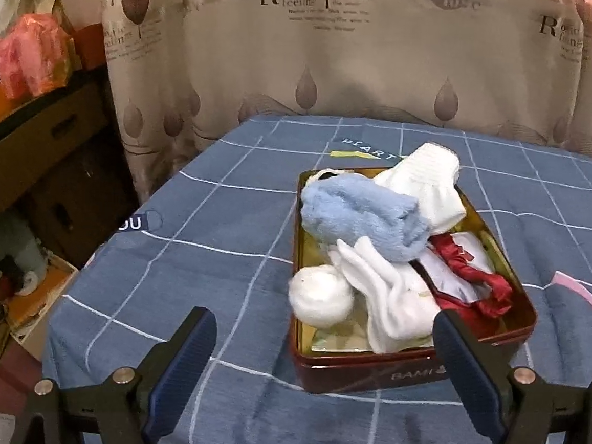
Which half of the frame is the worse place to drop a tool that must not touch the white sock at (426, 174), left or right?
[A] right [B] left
A
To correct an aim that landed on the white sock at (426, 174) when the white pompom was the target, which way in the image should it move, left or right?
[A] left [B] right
A
